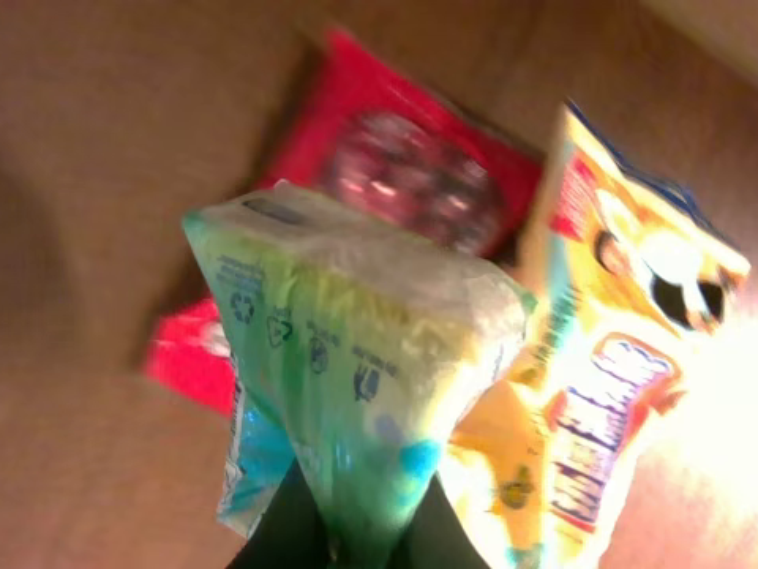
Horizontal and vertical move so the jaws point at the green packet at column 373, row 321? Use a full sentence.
Depth aside, aligning with the green packet at column 373, row 321 needs a move of 0.2cm right and 3.8cm up.

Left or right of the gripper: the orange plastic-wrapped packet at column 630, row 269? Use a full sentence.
With the gripper as reference, the orange plastic-wrapped packet at column 630, row 269 sits to the right.

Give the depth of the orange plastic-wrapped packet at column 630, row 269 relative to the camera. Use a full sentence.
From the lens, the orange plastic-wrapped packet at column 630, row 269 is about 20.5cm away.

